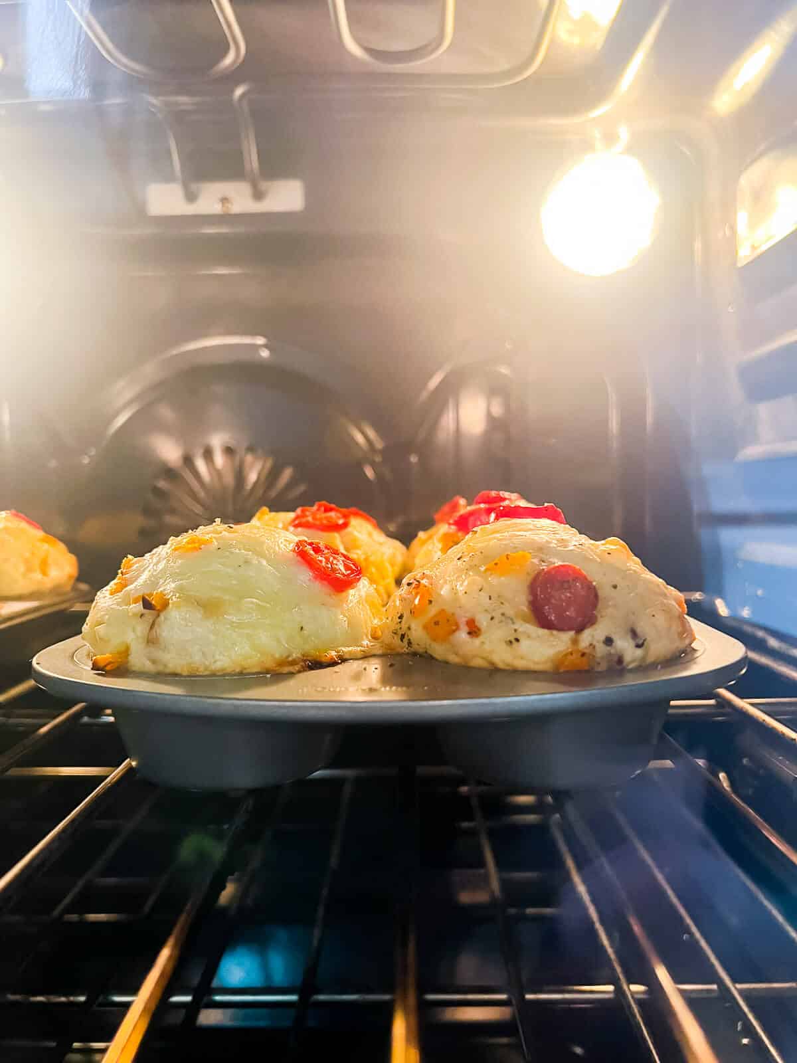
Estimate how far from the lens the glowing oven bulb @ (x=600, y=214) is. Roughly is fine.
51 cm
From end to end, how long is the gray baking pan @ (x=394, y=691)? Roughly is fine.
24 cm
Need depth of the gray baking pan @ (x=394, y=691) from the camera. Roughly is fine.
34 cm
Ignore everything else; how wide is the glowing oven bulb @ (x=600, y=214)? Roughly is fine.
5 cm
